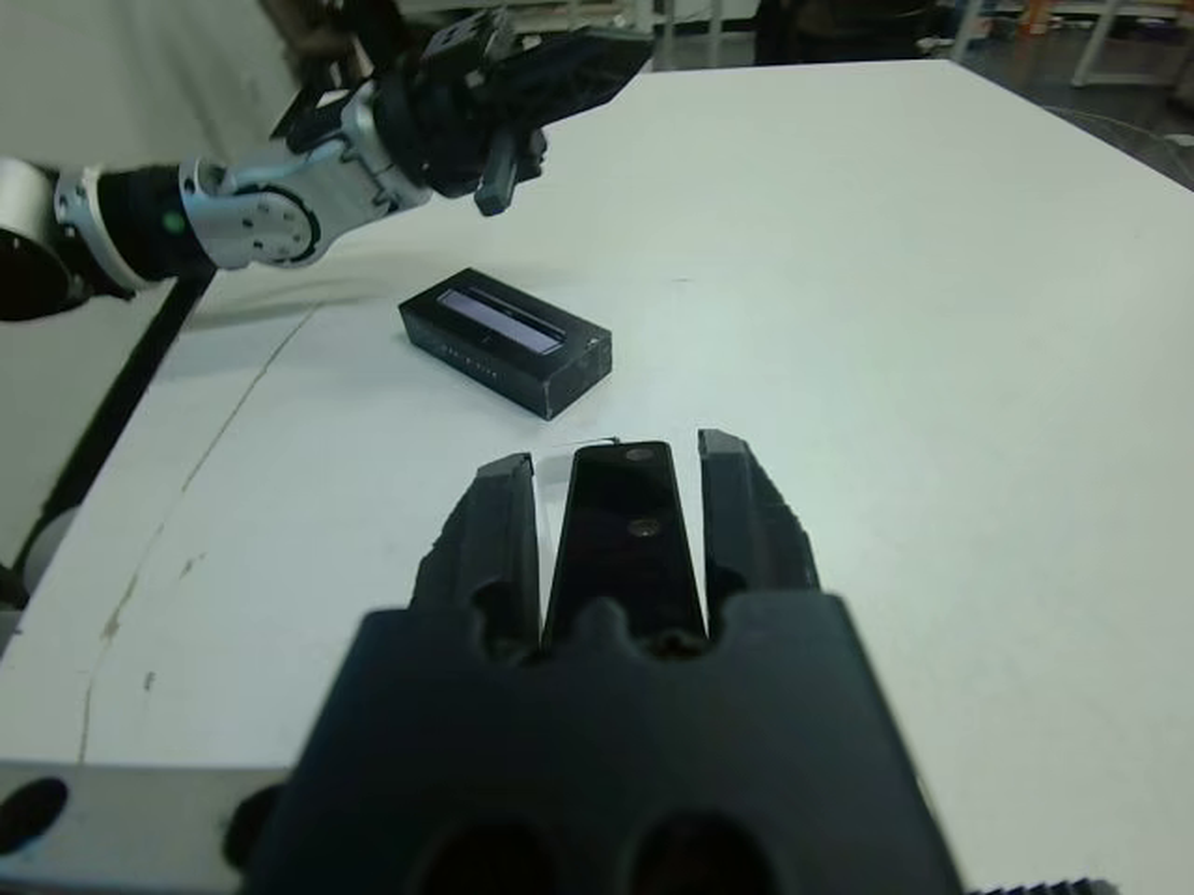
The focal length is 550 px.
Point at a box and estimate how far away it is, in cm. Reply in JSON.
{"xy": [541, 355], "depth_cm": 28.0}
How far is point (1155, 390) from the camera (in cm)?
29.6
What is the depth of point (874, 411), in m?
0.289
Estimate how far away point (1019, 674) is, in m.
0.200
